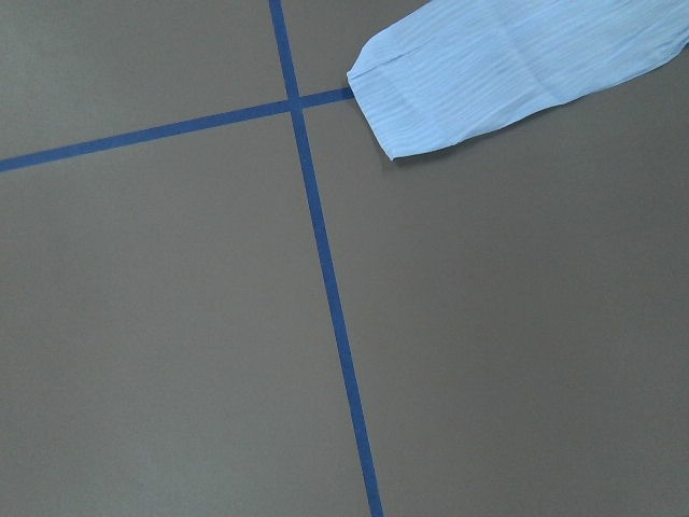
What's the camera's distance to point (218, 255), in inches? Roughly 16.4 inches from the viewpoint.
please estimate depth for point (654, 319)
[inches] I'd say 16.0 inches.
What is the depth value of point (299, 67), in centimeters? About 41.7 centimeters from the camera.
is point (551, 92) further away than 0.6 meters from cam no
